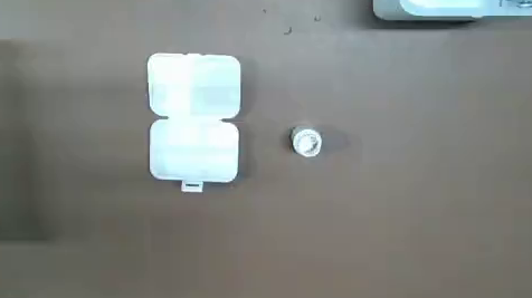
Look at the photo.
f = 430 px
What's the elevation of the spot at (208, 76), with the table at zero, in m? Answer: 0.020
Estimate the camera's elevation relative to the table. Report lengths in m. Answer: 0.543
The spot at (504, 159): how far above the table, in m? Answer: 0.000
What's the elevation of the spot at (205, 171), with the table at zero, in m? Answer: 0.019
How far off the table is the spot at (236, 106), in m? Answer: 0.016
